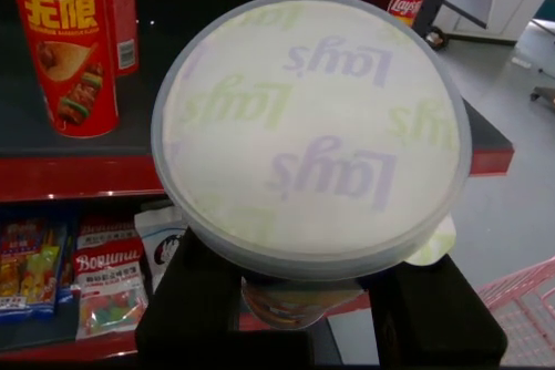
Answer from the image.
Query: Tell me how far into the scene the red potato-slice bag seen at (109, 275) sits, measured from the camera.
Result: About 68.0 centimetres
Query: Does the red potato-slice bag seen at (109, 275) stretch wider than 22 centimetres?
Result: No
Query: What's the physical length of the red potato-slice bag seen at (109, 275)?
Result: About 16.1 centimetres
